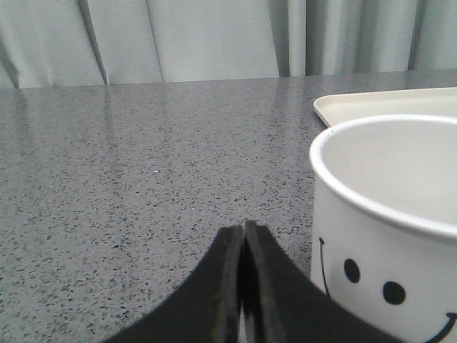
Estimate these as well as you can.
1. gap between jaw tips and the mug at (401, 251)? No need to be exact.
approximately 5 cm
